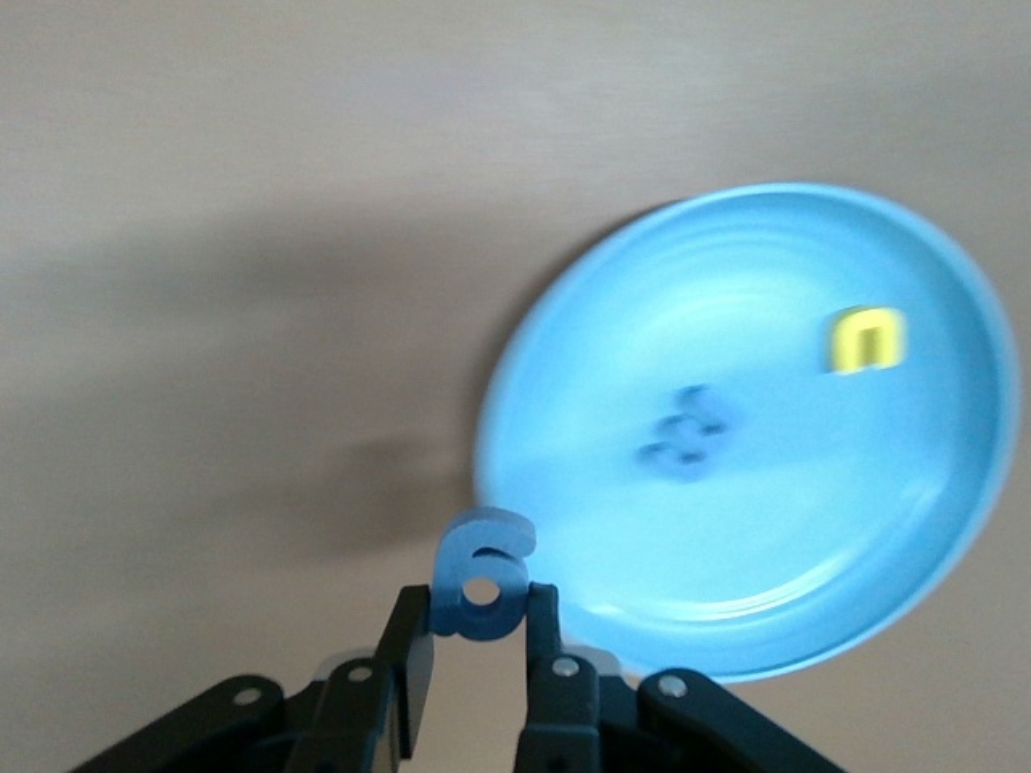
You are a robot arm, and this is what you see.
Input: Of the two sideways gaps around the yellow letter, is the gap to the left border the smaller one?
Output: no
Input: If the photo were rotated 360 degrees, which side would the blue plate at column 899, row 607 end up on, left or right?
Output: right
